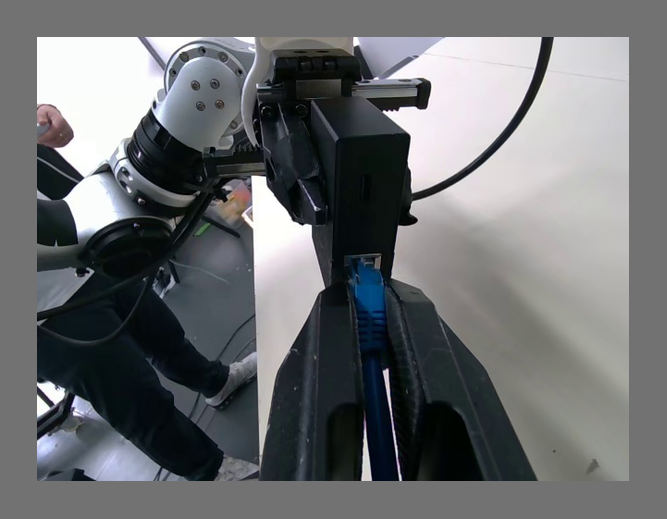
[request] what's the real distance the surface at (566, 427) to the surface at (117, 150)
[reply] 31.0 cm.
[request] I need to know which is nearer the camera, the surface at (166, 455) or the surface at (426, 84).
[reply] The surface at (426, 84).
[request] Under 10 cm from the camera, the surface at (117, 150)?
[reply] No.
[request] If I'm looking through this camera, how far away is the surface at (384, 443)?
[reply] 7.0 cm.
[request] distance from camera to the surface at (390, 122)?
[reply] 9.3 cm.
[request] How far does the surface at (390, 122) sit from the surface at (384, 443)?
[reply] 7.5 cm.
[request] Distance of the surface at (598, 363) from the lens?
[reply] 16.4 cm.
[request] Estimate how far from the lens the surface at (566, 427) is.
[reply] 15.5 cm.
